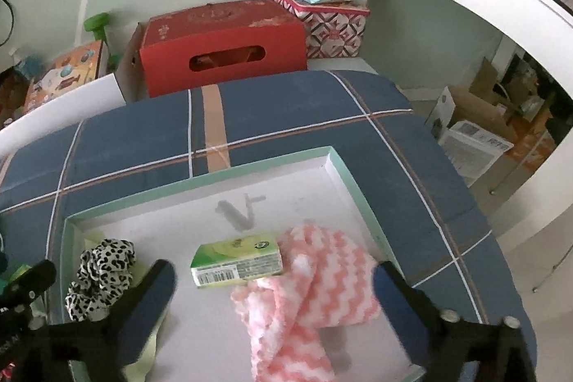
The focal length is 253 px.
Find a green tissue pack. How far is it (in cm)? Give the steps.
Pixel: (237, 261)
Edge pixels: (190, 270), (280, 252)
Size in the image = √((280 − 190)² + (270 − 252)²) = 92 px
Physical size ≈ 6.4 cm
Distance = focal length × physical size / size in the image = 253 × 6.4 / 92 = 17.6 cm
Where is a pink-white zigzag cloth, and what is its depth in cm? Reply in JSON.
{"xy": [308, 307], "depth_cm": 15.9}
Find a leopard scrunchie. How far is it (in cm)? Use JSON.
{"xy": [101, 275], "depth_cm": 15.9}
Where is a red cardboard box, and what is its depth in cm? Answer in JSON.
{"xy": [223, 45], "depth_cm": 41.7}
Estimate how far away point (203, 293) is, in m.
0.197
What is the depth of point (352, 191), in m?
0.231
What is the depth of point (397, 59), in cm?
84.5
